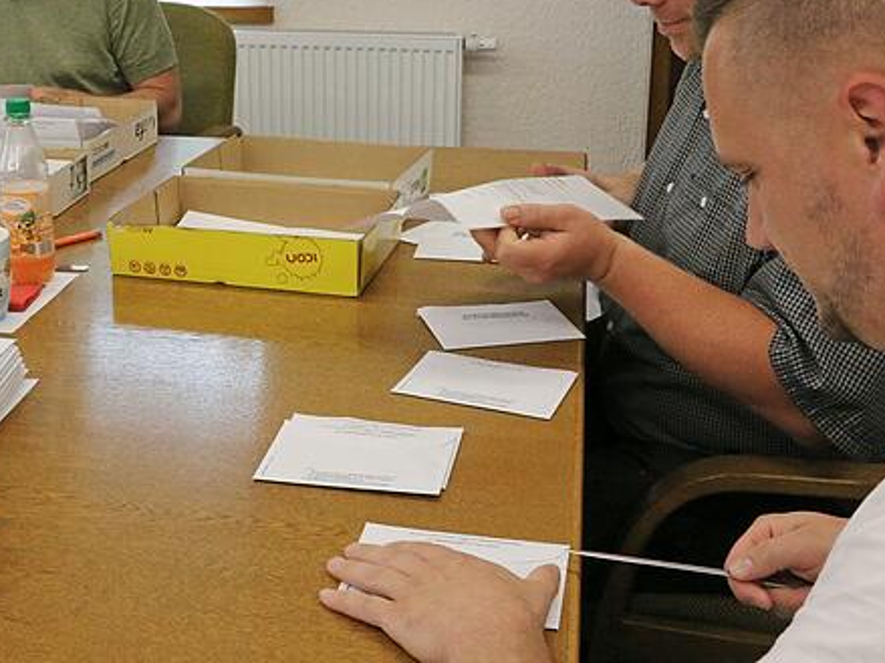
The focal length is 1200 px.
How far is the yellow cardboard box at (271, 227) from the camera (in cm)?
161.5
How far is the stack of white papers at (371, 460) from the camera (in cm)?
114.7
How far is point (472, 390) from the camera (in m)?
1.31
